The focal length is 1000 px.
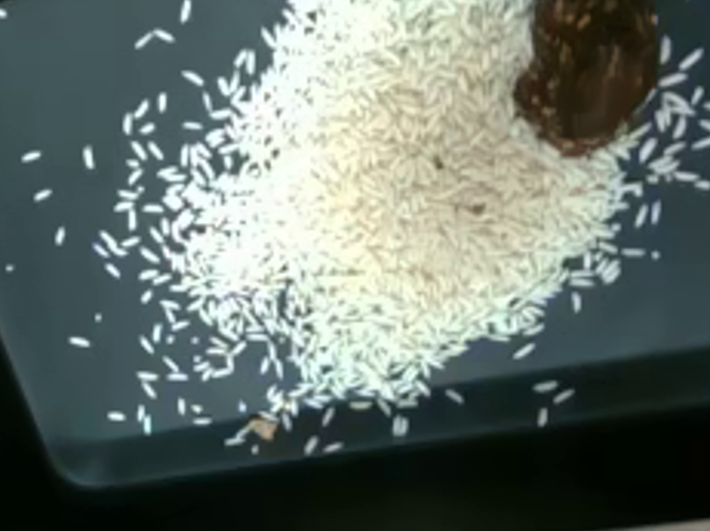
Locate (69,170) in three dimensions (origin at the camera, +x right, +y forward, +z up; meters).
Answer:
(-0.087, 0.295, 0.029)

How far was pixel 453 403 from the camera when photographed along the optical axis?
318 millimetres

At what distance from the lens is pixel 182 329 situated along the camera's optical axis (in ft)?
1.03

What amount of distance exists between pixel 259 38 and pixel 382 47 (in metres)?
0.03

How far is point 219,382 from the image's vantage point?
0.32 m

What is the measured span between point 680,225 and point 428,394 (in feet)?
0.28

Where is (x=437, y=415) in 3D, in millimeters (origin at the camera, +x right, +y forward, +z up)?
(24, 320, -46)

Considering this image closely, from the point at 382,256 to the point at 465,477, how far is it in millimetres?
74

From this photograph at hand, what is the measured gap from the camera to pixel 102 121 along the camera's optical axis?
0.29m

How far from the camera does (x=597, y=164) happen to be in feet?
0.94

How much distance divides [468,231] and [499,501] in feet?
0.27

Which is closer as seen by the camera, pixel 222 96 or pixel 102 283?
pixel 222 96

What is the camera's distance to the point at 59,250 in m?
0.31

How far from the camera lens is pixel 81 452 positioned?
336mm

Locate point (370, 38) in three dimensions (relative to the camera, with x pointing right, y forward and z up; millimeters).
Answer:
(3, 275, 62)

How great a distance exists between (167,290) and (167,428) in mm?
51

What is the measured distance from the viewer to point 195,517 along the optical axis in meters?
0.33

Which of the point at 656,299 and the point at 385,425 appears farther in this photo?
the point at 385,425

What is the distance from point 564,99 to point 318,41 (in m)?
0.07

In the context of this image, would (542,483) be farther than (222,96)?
Yes

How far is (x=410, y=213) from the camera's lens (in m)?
0.29
